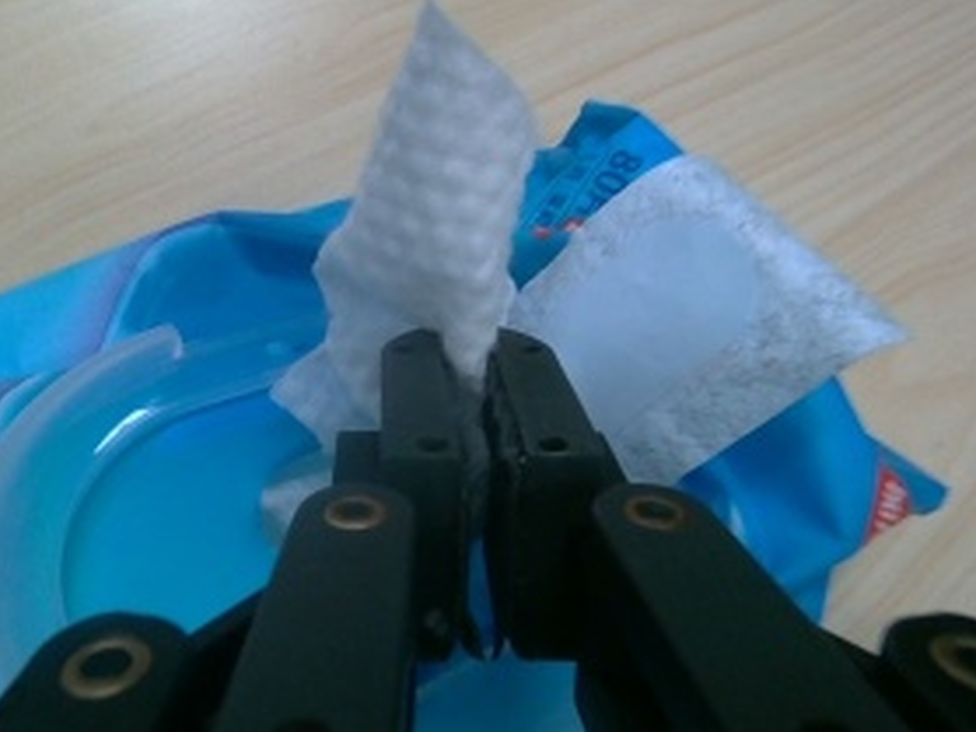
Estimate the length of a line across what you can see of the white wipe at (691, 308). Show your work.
Real size ≈ 3.5 cm
Endpoints: (610, 201), (773, 415)
Size in the image = √((773 - 610)² + (415 - 201)²) = 269 px
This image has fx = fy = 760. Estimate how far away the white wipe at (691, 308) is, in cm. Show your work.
Depth = focal length · real size / size in the image = 760 · 3.5 / 269 = 9.9 cm
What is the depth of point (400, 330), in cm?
10.1
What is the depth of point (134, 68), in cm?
21.3
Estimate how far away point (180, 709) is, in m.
0.056
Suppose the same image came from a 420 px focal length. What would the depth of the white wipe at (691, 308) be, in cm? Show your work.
Depth = focal length · real size / size in the image = 420 · 3.5 / 269 = 5.5 cm
